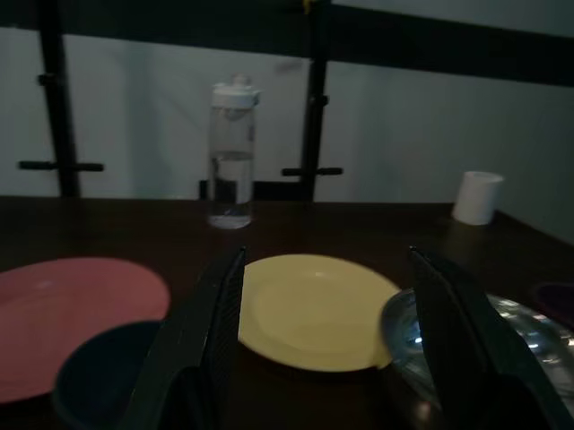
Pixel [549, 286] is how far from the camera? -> 0.378 metres
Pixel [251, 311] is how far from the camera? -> 0.383 metres
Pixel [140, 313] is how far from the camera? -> 0.353 metres
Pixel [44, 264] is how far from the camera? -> 0.407 metres
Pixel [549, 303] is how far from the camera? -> 0.358 metres
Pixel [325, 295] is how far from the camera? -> 0.432 metres
